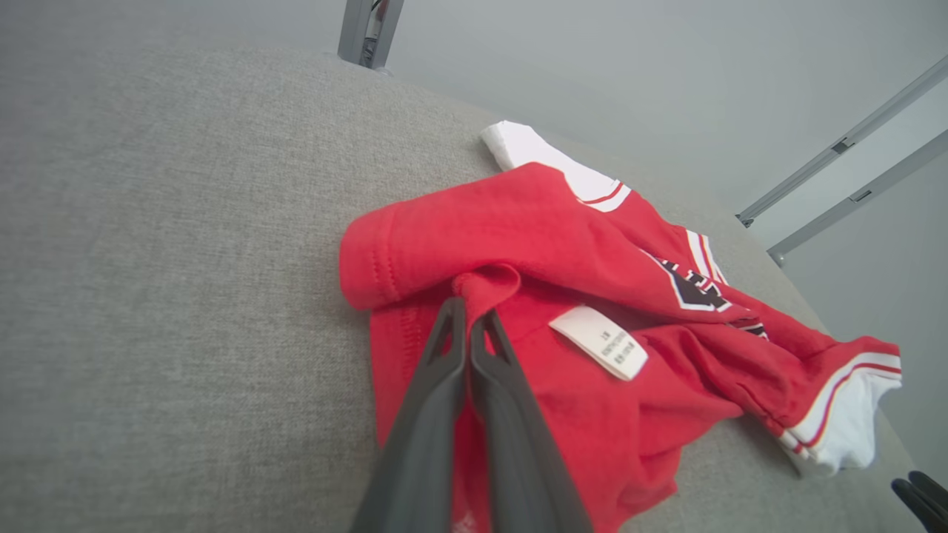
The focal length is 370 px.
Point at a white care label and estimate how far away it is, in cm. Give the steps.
Position in the image: (583, 324)
Opposite edges: (567, 312), (640, 369)
Size in pixels = sqrt((640 - 567)**2 + (369 - 312)**2) = 93 px
Physical size ~ 3.1 cm
Distance = focal length * physical size / size in pixels = 370 * 3.1 / 93 = 12.3 cm
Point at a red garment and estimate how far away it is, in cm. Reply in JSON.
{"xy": [495, 241], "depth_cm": 12.0}
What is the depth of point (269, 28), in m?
0.469
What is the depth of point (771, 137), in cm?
80.7
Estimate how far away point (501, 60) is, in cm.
57.0
